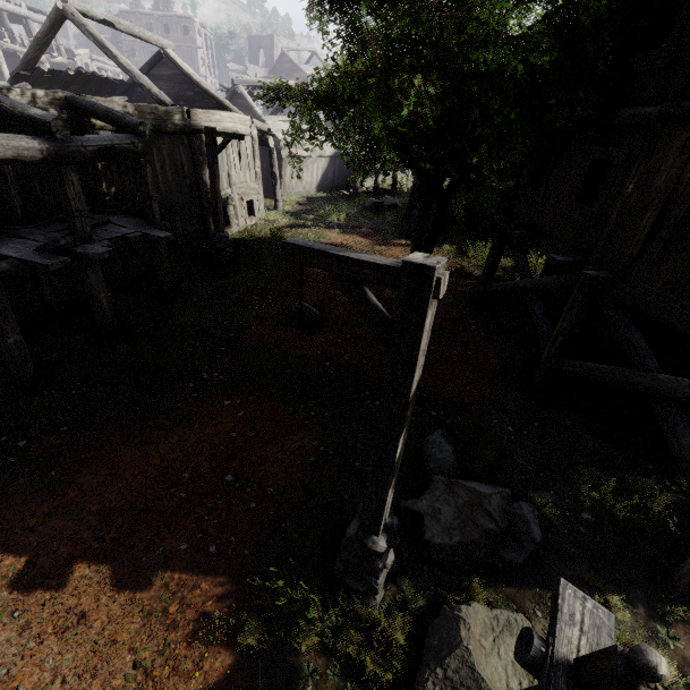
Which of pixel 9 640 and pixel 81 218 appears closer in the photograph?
pixel 9 640

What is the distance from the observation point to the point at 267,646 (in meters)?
4.53

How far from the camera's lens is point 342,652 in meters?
4.48

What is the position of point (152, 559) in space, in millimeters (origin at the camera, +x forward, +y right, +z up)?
(5431, -2900, -3216)

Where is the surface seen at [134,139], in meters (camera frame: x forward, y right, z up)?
(9.67, -5.61, 5.47)

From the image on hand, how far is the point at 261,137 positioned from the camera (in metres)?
20.0

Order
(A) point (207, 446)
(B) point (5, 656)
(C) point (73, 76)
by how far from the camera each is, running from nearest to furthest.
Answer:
1. (B) point (5, 656)
2. (A) point (207, 446)
3. (C) point (73, 76)

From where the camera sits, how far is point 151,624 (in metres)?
4.76

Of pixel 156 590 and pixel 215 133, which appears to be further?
pixel 215 133

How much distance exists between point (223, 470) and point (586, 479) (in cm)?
692

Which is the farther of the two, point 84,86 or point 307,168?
point 307,168

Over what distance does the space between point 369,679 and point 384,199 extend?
24987 mm

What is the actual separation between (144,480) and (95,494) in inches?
29.7

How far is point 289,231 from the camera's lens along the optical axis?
19.0 m

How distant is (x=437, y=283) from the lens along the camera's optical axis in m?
2.92

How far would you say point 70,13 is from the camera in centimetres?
1349

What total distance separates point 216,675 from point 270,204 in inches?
908

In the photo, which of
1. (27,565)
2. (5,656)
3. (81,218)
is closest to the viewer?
(5,656)

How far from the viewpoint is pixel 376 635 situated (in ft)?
15.3

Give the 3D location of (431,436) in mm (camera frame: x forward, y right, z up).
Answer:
(7542, 1792, -1902)

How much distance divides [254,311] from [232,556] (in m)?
7.85

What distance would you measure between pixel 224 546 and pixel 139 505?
1721 mm

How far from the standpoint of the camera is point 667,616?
510 centimetres
